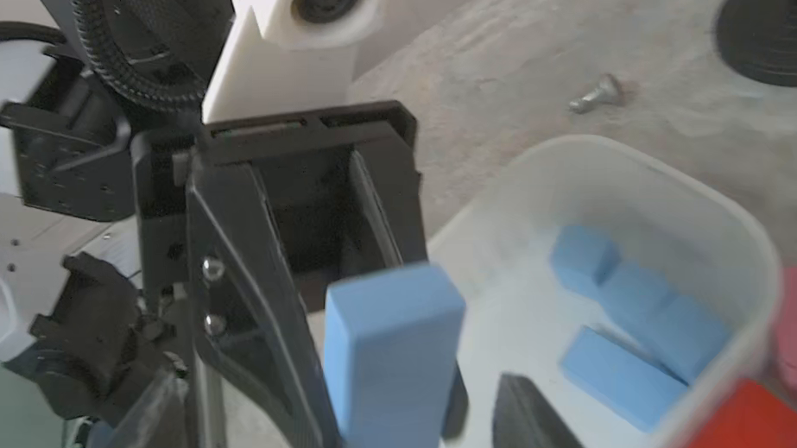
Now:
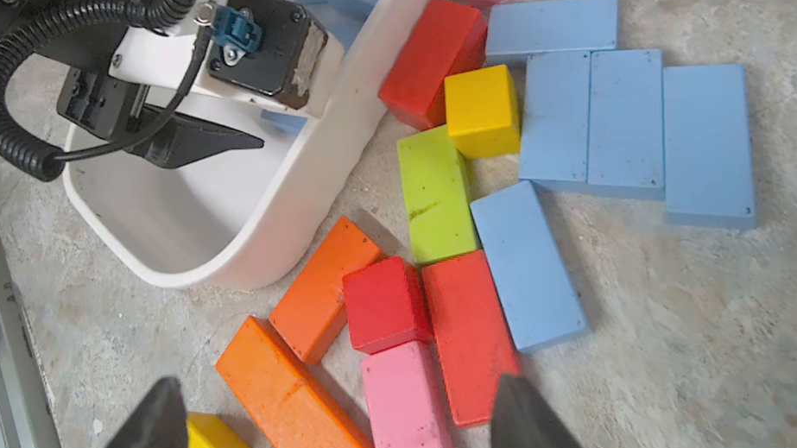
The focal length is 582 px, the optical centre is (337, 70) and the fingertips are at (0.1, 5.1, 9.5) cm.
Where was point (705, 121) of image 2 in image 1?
out of view
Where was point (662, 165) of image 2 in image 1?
out of view
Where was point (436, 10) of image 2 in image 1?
[749, 397]
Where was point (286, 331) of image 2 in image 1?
out of view
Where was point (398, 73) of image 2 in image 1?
out of view
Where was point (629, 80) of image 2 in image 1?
out of view
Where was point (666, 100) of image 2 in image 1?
out of view
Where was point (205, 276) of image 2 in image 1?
out of view
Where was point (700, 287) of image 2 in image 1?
out of view
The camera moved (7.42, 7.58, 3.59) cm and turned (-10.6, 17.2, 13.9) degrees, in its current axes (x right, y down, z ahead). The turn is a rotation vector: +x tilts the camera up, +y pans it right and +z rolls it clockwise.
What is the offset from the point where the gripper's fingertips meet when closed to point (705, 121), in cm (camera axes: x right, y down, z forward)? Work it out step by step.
In image 1: out of view, so can't triangulate
Depth ≈ 23.8 cm
Right of the camera ≈ 15.1 cm
Down from the camera ≈ 1.9 cm
From the fingertips = (right, down, depth) - fingertips = (15.1, 1.9, 23.8) - (0.1, 5.1, 9.5) = (15.0, -3.2, 14.3) cm
Between the fingers? no
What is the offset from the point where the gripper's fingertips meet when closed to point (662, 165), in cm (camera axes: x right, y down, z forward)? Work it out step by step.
In image 1: out of view, so can't triangulate
Depth ≈ 23.9 cm
Right of the camera ≈ 13.4 cm
Down from the camera ≈ 3.6 cm
From the fingertips = (right, down, depth) - fingertips = (13.4, 3.6, 23.9) - (0.1, 5.1, 9.5) = (13.3, -1.5, 14.4) cm
Between the fingers? no
